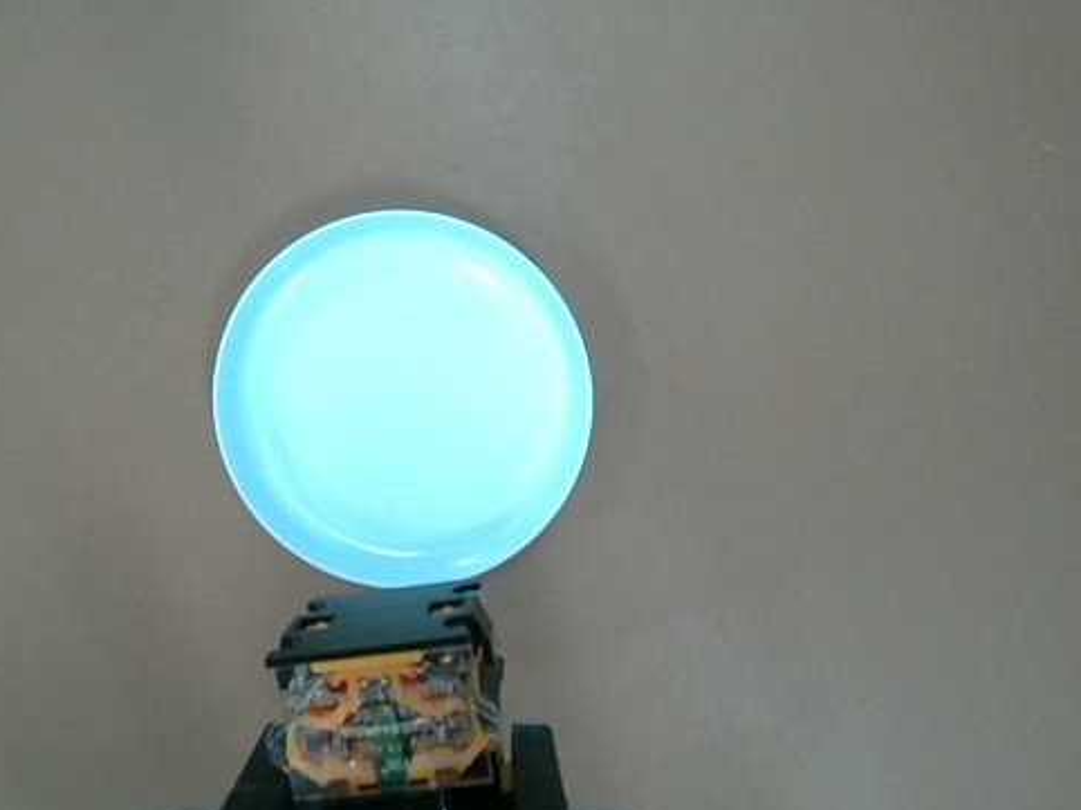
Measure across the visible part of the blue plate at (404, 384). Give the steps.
Physical size ~ 18.6 cm
Edge pixels: (214, 399), (590, 399)
Apparent size = 590 - 214 = 376 px
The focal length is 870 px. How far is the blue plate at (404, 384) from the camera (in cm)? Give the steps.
Depth = focal length * physical size / apparent size = 870 * 18.6 / 376 = 43.0 cm
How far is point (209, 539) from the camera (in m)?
0.459
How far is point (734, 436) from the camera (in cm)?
44.7
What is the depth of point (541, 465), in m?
0.442
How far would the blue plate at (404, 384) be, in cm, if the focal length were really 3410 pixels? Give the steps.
Depth = focal length * physical size / apparent size = 3410 * 18.6 / 376 = 168.7 cm
